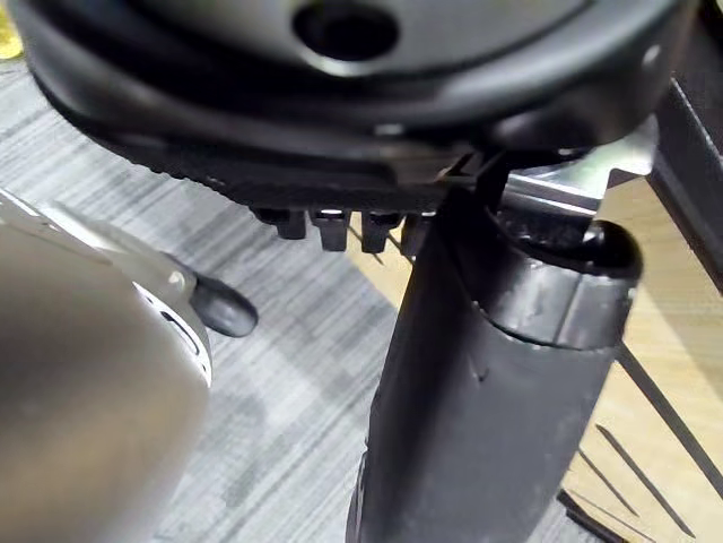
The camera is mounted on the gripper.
Camera-to-point <98, 164> range (cm)?
53.8 cm
depth of point <516, 115>
In cm, please.
4.2 cm
Estimate depth: point <238, 397>. In cm, please.
60.3 cm
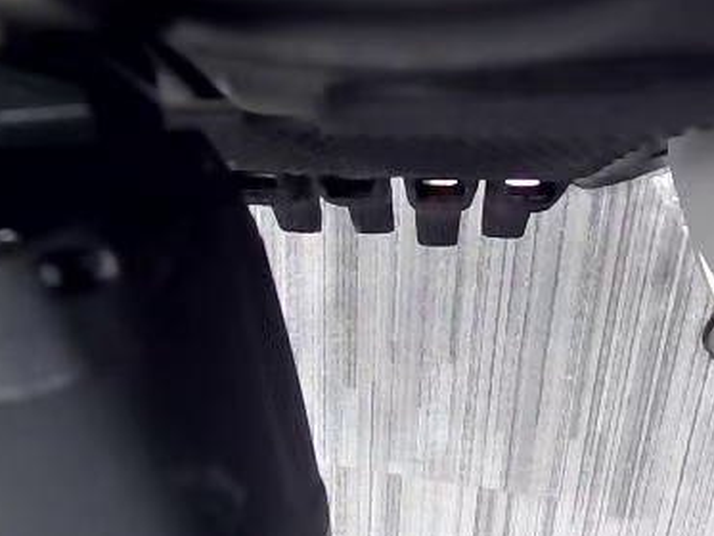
Camera-to-point <699, 424> range (cm)?
58.9 cm
depth of point <554, 232>
In cm, please.
56.8 cm
Estimate depth: point <640, 523>. In cm, please.
65.7 cm
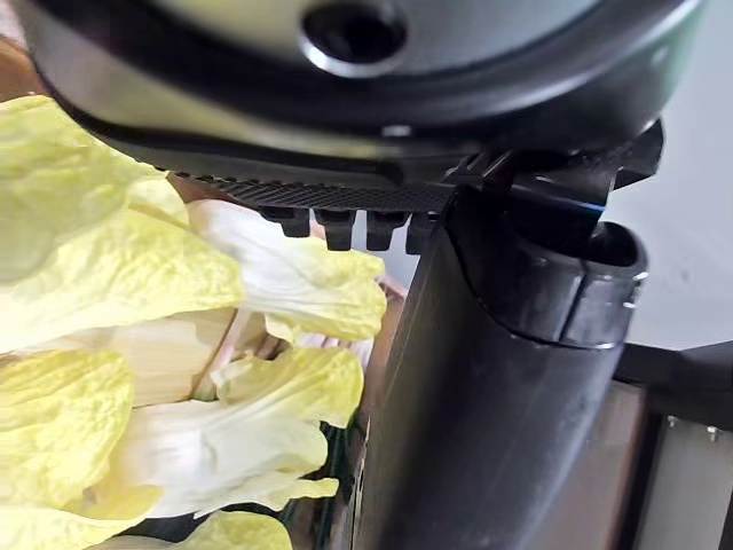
Camera-to-point <219, 438> range (cm)?
26.1 cm
depth of point <276, 195>
In cm, please.
8.2 cm
Estimate depth: point <368, 195>. In cm, please.
7.8 cm
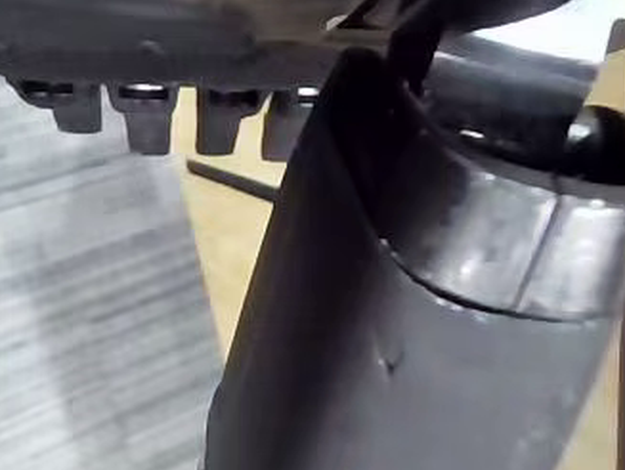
Camera-to-point <484, 432> range (cm)?
5.4 cm
depth of point <88, 224>
In cm, please.
64.2 cm
Estimate depth: point <35, 33>. In cm, please.
5.7 cm
